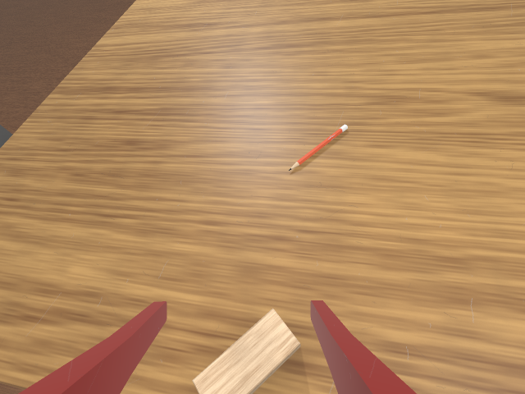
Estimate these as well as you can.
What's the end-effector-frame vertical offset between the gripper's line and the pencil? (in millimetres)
134 up
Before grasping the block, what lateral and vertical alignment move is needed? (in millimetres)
3 to the right, then 82 down
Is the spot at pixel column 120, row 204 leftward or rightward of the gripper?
left
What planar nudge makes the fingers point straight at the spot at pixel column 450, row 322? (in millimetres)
203 to the right, then 68 down
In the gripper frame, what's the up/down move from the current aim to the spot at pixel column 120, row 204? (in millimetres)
45 up
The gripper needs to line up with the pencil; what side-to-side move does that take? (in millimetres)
104 to the right
